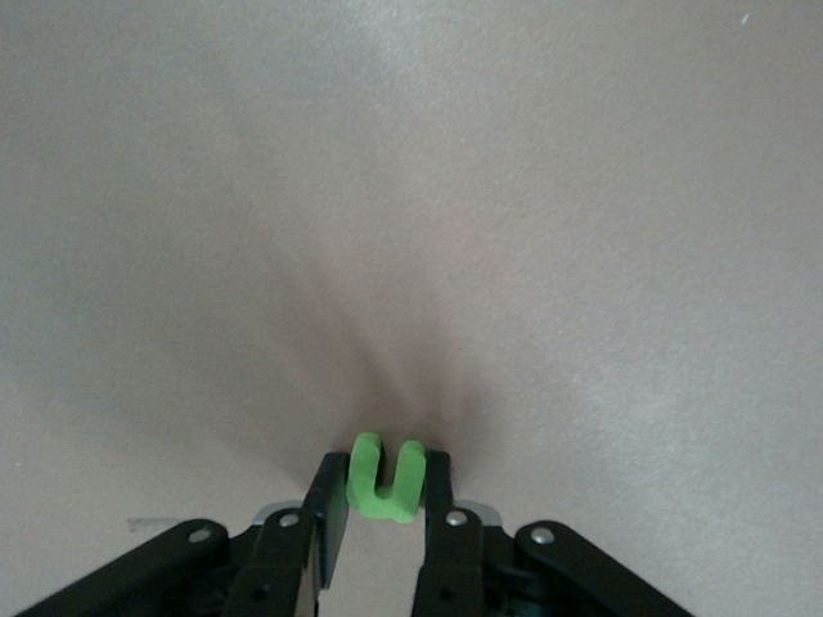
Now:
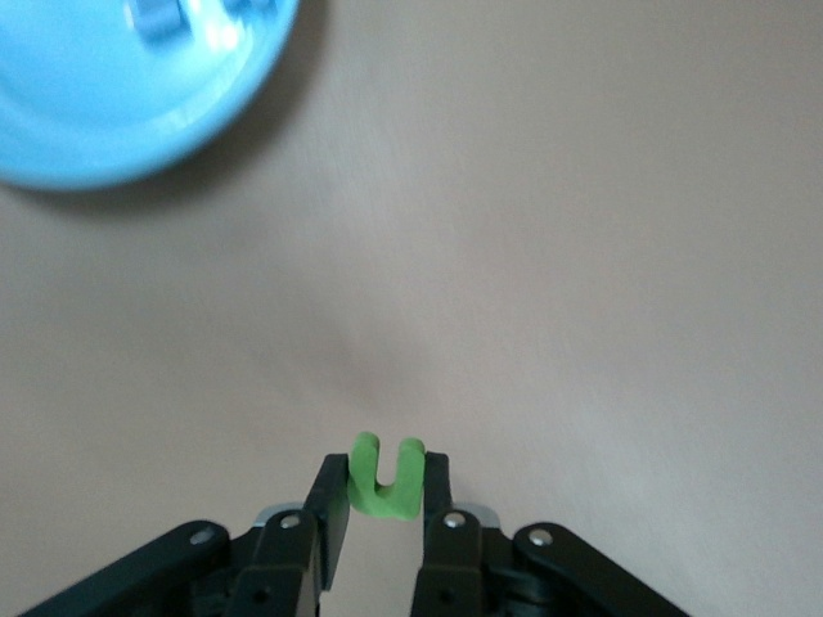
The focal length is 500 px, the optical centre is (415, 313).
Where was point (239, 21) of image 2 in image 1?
out of view
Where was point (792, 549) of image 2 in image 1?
out of view
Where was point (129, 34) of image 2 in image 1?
out of view
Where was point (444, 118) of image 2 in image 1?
out of view
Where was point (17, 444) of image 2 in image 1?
out of view
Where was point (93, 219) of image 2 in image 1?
out of view
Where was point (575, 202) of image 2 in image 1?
out of view
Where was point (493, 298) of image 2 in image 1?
out of view
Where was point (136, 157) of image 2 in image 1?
out of view
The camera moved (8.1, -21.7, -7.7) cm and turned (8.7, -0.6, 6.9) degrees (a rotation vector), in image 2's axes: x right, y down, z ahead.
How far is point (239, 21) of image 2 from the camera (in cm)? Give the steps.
Same point in image 1: out of view, so can't triangulate
Depth ≈ 21.9 cm
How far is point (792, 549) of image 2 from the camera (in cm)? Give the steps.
Same point in image 1: out of view, so can't triangulate
Depth ≈ 21.9 cm
